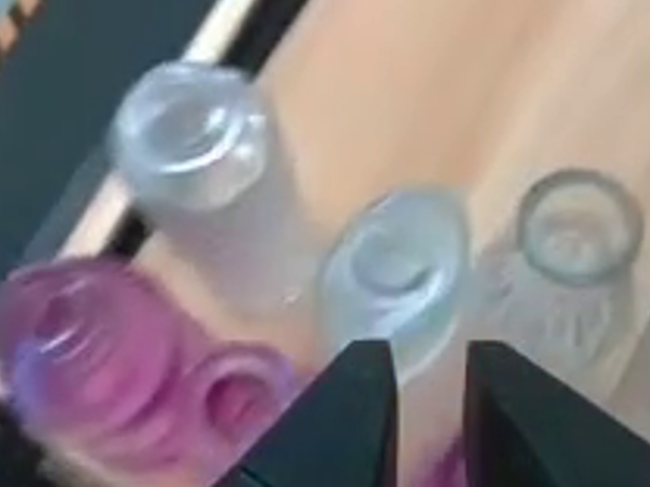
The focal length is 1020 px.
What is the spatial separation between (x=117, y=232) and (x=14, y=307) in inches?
6.54

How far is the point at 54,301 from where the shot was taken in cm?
29.6

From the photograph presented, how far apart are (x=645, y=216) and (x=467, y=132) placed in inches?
3.23

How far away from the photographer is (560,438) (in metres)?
0.081

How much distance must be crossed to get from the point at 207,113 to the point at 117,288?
60 millimetres

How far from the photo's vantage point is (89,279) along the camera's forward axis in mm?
301

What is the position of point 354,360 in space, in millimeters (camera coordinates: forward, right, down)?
(99, 3, 11)

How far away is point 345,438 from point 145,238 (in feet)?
1.262

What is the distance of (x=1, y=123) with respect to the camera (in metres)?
1.456

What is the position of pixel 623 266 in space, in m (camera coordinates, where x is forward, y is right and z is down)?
(0.325, 0.096, 0.007)

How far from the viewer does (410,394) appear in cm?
39.9

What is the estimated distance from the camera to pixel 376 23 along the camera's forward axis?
0.454m

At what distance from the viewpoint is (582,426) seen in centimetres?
8.3

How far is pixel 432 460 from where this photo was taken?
15.38 inches

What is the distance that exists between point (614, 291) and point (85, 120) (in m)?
1.202

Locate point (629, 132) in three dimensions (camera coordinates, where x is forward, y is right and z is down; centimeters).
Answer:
(42.6, 12.9, -4.7)

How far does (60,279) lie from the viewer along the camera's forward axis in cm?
29.8

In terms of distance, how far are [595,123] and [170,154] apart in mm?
204
